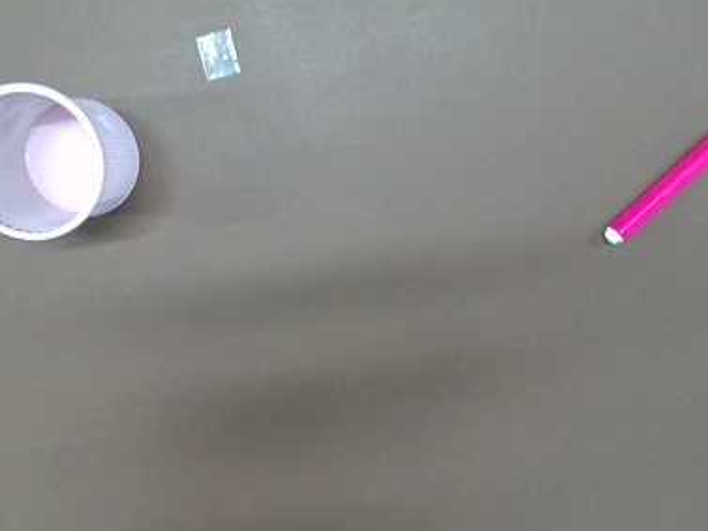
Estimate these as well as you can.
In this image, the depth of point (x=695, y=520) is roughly 576mm.
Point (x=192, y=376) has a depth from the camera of 538mm.
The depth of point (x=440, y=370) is 546mm.
